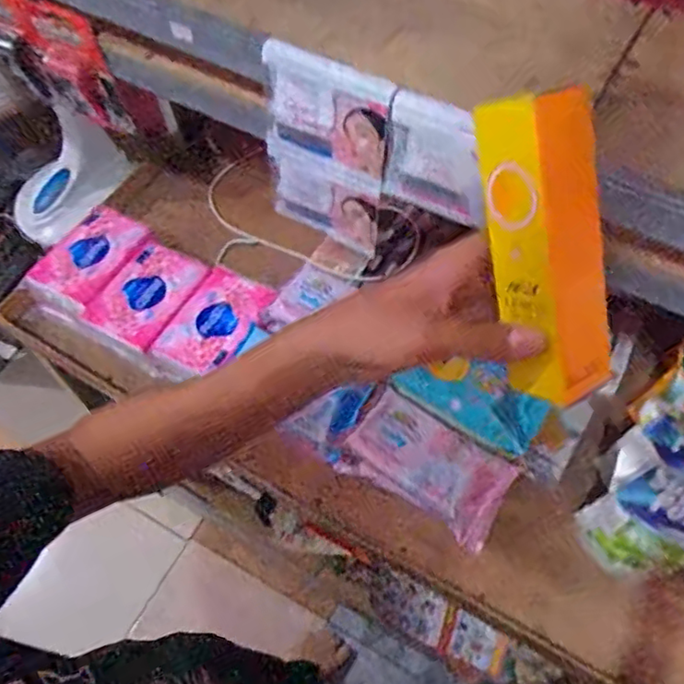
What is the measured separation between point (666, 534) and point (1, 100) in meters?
1.160

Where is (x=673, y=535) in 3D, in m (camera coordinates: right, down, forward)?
(0.336, 0.196, 0.612)

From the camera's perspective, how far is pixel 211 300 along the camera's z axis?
0.826 meters

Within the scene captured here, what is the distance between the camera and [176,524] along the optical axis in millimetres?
1553

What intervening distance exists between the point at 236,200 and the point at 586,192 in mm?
937

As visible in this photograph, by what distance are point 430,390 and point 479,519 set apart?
0.509ft

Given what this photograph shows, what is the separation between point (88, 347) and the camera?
0.966 m

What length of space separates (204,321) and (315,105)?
1.385 feet

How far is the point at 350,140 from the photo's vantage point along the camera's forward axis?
18.42 inches

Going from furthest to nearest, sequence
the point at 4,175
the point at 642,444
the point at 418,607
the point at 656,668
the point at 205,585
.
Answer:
the point at 205,585
the point at 4,175
the point at 418,607
the point at 656,668
the point at 642,444

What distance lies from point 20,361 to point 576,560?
1688 millimetres

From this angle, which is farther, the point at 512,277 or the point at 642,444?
the point at 642,444

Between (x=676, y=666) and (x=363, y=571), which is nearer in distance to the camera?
(x=676, y=666)

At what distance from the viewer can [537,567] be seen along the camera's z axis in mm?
813

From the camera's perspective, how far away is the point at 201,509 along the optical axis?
1.563m

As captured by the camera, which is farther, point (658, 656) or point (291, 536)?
point (291, 536)

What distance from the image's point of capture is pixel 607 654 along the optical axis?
28.65 inches

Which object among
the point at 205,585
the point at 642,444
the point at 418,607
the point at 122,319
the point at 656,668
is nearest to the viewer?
the point at 642,444

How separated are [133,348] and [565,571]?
63.9cm

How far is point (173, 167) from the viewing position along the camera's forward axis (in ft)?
3.993

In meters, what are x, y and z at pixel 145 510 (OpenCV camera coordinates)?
(-0.505, 0.432, 1.547)

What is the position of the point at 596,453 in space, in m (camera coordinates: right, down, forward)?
(0.334, 0.145, 0.789)

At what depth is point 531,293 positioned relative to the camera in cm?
29.7
